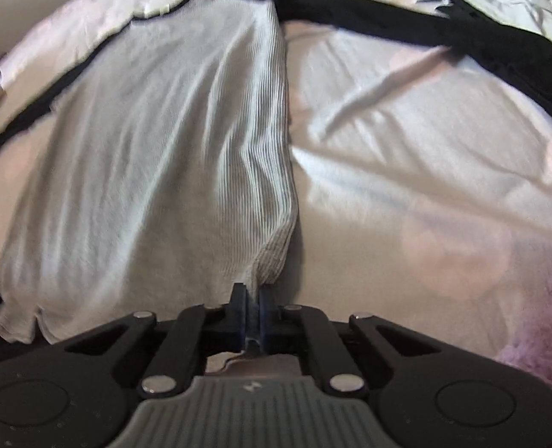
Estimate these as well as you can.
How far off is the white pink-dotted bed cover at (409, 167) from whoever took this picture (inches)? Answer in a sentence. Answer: From the viewpoint of this photo, the white pink-dotted bed cover at (409, 167) is 8.1 inches away.
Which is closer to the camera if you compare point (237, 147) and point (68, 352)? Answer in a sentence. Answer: Looking at point (237, 147) and point (68, 352), the camera sits closer to point (68, 352).
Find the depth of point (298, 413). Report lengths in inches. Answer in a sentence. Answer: Point (298, 413) appears at a camera distance of 1.9 inches.
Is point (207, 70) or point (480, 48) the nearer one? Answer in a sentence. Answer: Of point (207, 70) and point (480, 48), the camera is closer to point (480, 48).
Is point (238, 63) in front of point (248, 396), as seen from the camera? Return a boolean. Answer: false
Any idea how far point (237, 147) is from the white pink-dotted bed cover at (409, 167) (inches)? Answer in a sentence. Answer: The real-world distance between point (237, 147) and the white pink-dotted bed cover at (409, 167) is approximately 5.2 inches.
